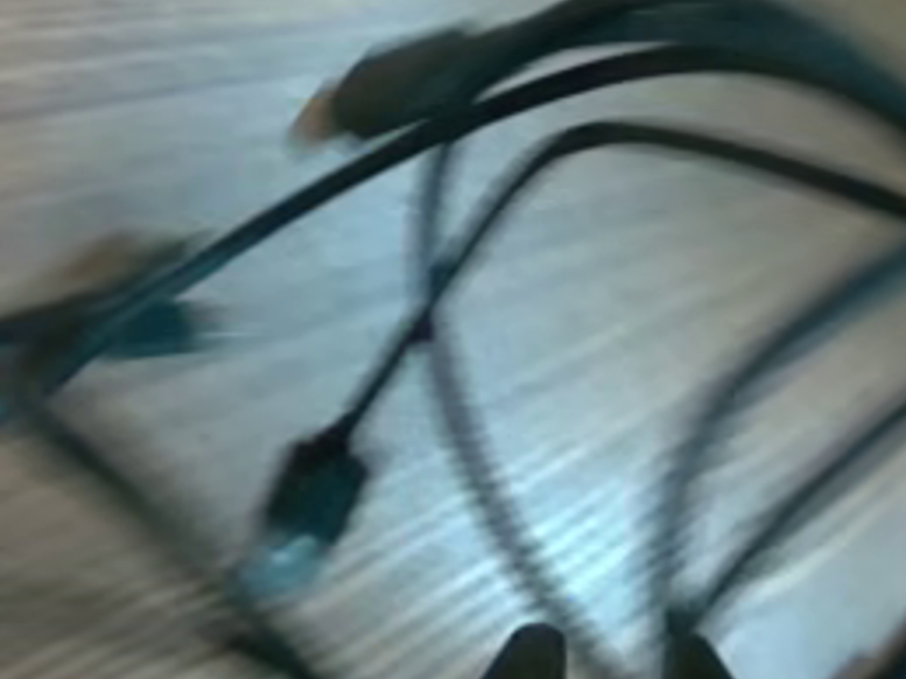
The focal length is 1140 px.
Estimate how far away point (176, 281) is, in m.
0.265
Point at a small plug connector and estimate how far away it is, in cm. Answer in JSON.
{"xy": [323, 470], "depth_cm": 30.0}
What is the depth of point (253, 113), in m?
0.279
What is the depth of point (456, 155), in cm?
33.1
